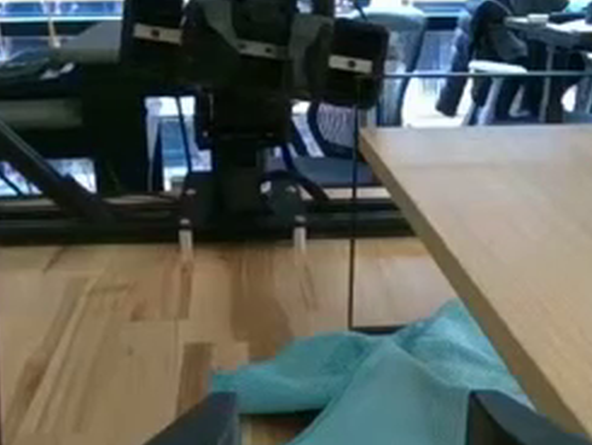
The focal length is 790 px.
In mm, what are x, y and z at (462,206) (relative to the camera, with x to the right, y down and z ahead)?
(72, -6, 341)

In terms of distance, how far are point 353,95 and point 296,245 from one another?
199 mm

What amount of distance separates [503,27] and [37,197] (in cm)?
279.2

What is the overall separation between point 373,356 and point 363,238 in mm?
347

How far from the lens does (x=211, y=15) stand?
1.807 ft

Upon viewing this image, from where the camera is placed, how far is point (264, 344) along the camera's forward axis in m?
0.540

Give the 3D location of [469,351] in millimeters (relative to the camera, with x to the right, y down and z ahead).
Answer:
(112, 84, 505)

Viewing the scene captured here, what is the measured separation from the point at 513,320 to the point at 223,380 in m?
0.266

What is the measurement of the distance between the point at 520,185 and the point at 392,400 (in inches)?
4.90

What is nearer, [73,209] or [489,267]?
[489,267]

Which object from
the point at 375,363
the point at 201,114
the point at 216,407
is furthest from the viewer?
the point at 201,114

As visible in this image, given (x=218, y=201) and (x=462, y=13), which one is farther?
(x=462, y=13)

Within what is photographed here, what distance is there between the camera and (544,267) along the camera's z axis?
0.273 metres

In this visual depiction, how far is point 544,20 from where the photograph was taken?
8.763 ft

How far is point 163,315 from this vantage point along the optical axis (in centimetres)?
58.9

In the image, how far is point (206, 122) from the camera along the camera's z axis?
0.724 metres

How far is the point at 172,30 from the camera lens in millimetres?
564

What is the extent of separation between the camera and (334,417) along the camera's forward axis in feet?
1.301

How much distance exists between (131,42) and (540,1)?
293.4cm

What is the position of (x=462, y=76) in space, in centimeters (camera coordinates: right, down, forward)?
(69.7, -60.5, 336.2)

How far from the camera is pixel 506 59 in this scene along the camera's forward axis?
10.876 feet

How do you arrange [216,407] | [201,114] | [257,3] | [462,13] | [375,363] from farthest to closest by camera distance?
[462,13] > [201,114] > [257,3] > [375,363] > [216,407]

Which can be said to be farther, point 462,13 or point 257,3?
point 462,13
